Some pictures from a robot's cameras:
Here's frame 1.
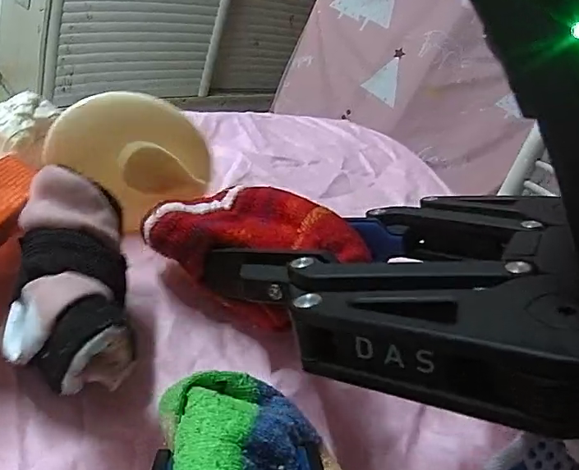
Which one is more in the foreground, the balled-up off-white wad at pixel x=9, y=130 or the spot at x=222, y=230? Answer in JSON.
{"result": "spot at x=222, y=230"}
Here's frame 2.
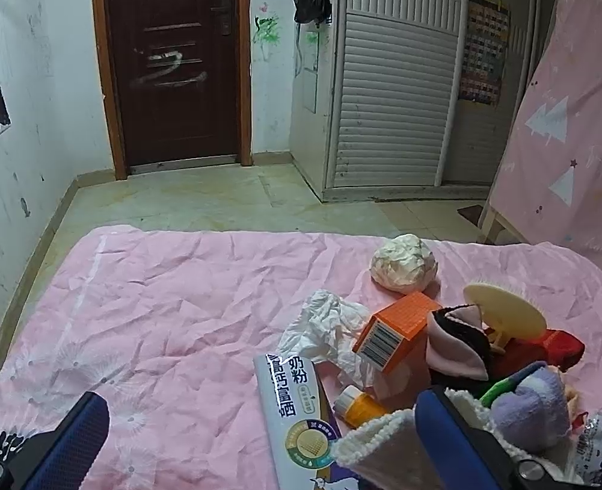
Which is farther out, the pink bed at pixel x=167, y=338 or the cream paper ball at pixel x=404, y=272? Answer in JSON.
{"result": "cream paper ball"}
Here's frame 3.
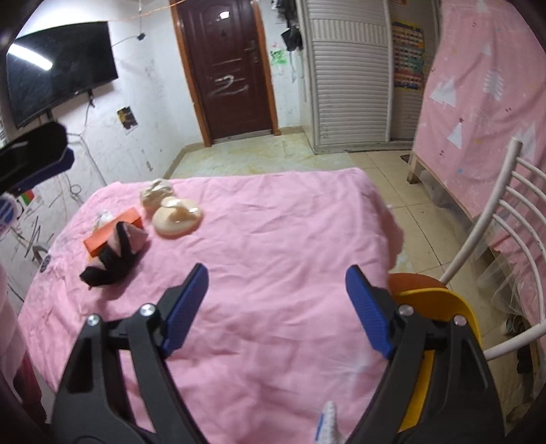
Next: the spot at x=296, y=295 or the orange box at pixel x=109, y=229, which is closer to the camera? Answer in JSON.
{"result": "spot at x=296, y=295"}
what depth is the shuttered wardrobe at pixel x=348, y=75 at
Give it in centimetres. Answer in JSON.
{"result_cm": 136.6}
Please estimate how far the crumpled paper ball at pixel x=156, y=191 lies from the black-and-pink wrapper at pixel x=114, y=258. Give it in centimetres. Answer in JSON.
{"result_cm": 11.9}
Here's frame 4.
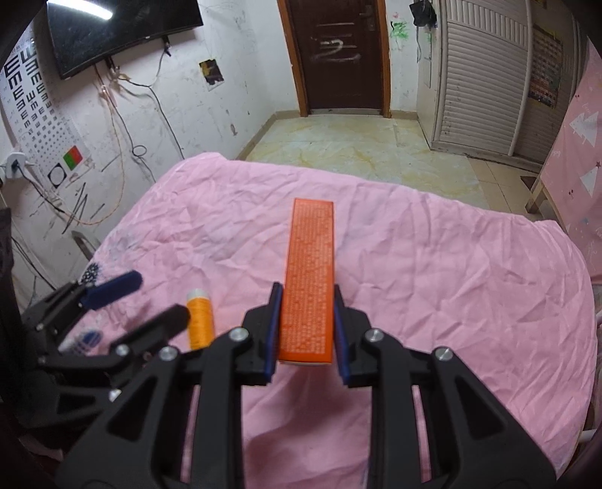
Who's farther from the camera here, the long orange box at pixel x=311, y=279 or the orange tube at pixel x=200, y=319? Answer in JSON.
{"result": "orange tube"}
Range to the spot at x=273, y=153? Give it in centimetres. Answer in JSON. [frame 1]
{"result_cm": 32.5}
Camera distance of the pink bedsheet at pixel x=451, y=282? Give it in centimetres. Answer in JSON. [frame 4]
{"result_cm": 14.3}
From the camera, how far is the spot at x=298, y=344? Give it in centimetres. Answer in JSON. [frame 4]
{"result_cm": 9.5}
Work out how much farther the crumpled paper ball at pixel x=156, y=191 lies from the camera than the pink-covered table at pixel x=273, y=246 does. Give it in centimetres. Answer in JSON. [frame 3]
{"result_cm": 6.5}
